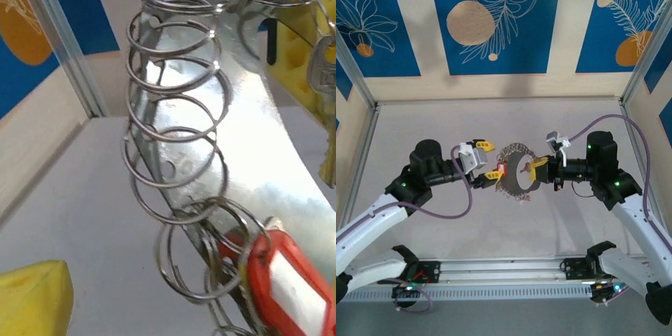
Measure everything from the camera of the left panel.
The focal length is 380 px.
need to line the fingers up with the red tag near (296, 295), which way, left or right?
Answer:
right
From the gripper's perspective, how far above or below its aim is the red tag near (296, 295)? Use centimetres.
Answer:
down 0.9 cm
